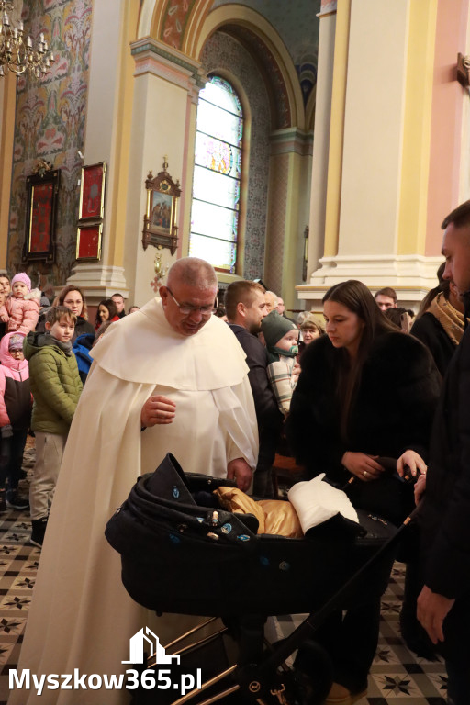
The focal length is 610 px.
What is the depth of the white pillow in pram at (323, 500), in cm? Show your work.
Opposite edges: (288, 491), (358, 523)
True size: about 23.4 cm
Apparent size = sqrt((358 - 288)^2 + (523 - 491)^2) = 77 px
Distance from the camera = focal length * true size / apparent size = 610 * 23.4 / 77 = 185.4 cm
